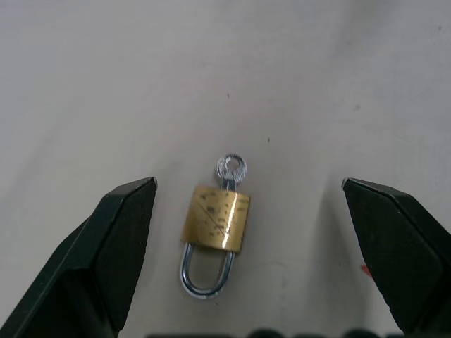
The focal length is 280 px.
* **the brass padlock long side:** 5.4 cm
* **width across the brass padlock:** 2.1 cm
* **the brass padlock distance to camera:** 9.7 cm
